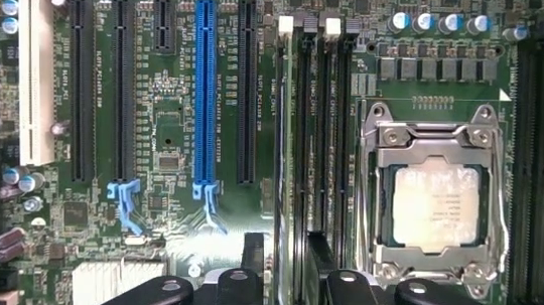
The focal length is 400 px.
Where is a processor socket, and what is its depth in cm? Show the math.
Location: (435, 206)
Edge pixels: (356, 197), (503, 201)
Size in the image = √((503 - 356)² + (201 - 197)²) = 147 px
True size ≈ 7.7 cm
Depth = focal length × true size / size in the image = 400 × 7.7 / 147 = 21.0 cm
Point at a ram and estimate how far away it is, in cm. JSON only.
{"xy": [283, 176], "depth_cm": 20.2}
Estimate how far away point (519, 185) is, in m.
0.207
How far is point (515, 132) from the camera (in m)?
0.207
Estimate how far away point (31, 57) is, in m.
0.188
